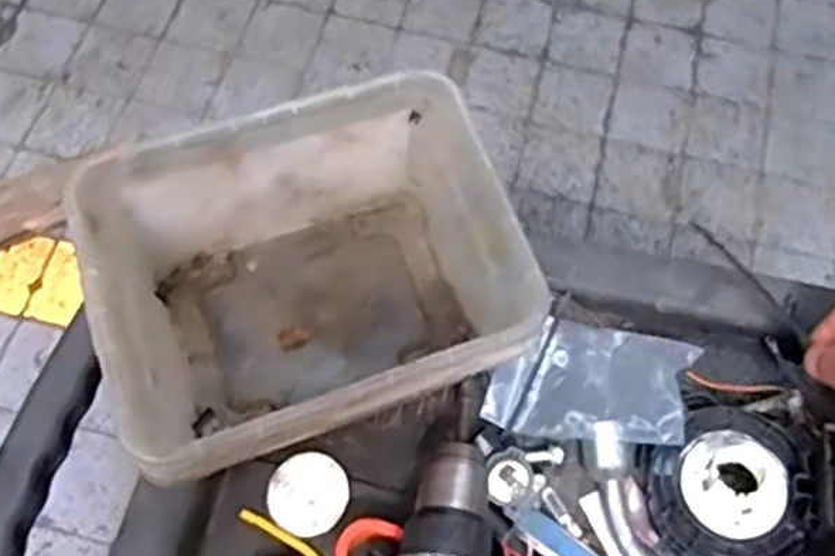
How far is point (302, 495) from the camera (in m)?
0.517
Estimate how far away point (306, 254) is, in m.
0.410
